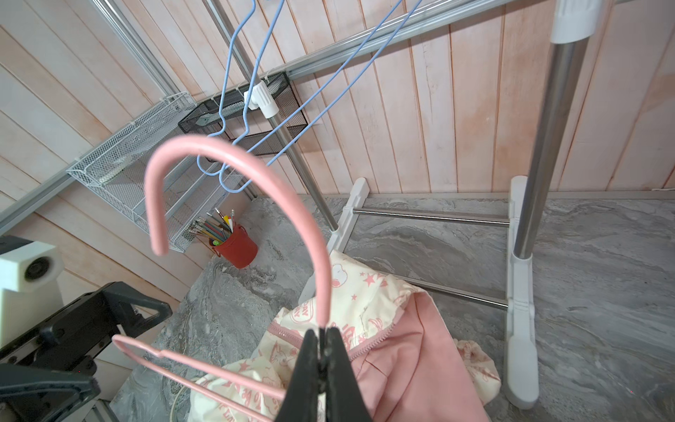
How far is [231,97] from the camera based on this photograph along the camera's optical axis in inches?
23.79

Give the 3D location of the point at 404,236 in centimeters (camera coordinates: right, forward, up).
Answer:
(19.4, 56.8, -6.5)

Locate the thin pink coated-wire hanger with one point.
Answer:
(237, 155)

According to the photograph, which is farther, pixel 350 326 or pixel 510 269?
pixel 510 269

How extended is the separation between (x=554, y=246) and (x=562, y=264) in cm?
3.6

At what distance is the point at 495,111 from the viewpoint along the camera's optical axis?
45.9cm

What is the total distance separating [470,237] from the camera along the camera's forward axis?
0.496 m

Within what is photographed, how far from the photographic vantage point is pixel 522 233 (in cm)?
35.2

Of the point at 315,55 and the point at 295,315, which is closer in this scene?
the point at 295,315

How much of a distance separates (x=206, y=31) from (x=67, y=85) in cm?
36.0

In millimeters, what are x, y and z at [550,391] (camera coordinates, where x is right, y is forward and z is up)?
(308, 319, -232)

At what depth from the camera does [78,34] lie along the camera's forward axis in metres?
0.590

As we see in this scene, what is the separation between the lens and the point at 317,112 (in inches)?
24.99

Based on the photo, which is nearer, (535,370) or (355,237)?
(535,370)

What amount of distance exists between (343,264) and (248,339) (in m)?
0.387

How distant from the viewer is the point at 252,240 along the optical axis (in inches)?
32.12

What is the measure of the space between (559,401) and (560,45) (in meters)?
0.398

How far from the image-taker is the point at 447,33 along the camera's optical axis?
1.347 feet
